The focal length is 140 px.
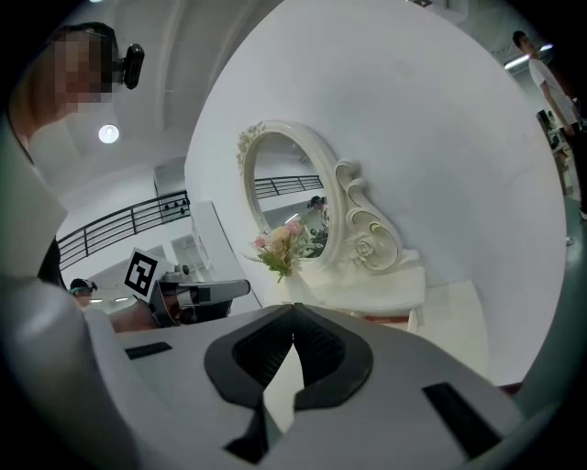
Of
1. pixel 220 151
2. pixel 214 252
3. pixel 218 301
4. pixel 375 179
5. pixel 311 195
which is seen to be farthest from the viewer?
pixel 214 252

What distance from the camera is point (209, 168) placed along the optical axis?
1.166 metres

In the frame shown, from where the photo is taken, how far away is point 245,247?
1092mm

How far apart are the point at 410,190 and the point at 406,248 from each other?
0.148 m

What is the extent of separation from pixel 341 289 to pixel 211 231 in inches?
54.08

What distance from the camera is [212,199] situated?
137.1cm

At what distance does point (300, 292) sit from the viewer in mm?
363

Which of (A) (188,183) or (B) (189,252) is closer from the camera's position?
(A) (188,183)

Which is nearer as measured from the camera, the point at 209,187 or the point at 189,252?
the point at 209,187

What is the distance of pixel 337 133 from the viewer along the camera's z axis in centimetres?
33.4

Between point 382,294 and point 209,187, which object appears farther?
point 209,187

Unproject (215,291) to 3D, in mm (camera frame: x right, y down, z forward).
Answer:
(-109, 79, 171)

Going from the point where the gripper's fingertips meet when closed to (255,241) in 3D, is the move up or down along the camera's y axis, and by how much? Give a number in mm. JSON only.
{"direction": "up", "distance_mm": 34}

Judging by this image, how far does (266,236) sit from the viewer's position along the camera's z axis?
35.0 cm

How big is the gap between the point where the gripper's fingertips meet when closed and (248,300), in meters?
1.472

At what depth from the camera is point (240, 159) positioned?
0.615m

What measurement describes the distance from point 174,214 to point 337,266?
4.283 metres

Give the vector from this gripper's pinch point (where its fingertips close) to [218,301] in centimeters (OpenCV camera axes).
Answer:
(-10.0, 4.1, 6.5)

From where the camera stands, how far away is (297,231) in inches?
13.10

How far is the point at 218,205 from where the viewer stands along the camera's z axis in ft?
4.103

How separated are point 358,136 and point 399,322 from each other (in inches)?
18.53

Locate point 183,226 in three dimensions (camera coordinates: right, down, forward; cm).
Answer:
(-265.1, -21.3, 280.9)

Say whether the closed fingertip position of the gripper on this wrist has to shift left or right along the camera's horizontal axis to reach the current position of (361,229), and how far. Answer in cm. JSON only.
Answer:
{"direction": "right", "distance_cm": 18.9}

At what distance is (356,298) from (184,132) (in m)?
5.784

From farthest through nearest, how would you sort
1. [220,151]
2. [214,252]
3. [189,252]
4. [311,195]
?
[189,252] → [214,252] → [220,151] → [311,195]

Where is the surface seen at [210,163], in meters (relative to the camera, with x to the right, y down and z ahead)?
(-0.802, -0.681, 1.121)

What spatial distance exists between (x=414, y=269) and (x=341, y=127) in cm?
42.3
